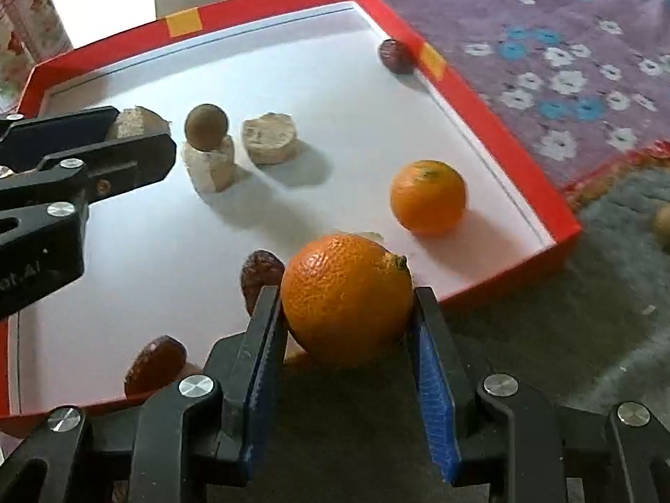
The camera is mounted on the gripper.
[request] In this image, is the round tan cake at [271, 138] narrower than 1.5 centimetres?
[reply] no
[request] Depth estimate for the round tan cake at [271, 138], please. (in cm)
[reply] 22.4
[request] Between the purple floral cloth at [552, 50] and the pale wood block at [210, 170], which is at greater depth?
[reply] purple floral cloth
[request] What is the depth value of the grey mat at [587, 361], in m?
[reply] 0.160
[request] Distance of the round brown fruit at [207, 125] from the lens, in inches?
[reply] 7.8
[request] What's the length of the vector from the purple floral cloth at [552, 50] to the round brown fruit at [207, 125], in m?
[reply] 0.252
